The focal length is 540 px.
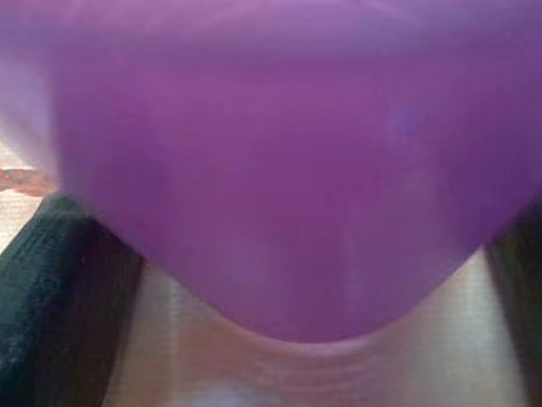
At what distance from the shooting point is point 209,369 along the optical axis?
0.296ft

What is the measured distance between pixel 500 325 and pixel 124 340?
0.063 m

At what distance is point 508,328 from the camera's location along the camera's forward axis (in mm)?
91

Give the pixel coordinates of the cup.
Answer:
[316,118]

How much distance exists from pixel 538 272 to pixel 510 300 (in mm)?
14

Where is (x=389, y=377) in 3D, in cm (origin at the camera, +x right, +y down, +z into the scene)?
(1.9, 2.8, 8.7)

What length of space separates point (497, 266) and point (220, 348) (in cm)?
5.0

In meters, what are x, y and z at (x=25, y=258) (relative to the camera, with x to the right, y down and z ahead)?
(-0.031, 0.007, 0.068)

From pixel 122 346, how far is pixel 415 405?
0.048 m

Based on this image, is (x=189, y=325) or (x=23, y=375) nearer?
(x=23, y=375)

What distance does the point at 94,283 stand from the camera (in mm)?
73

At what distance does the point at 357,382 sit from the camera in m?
0.087

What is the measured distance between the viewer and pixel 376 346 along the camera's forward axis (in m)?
0.090

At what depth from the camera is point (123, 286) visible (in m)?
0.086

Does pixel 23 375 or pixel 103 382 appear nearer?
pixel 23 375

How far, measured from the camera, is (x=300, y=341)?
89 mm

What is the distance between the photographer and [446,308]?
0.093 metres
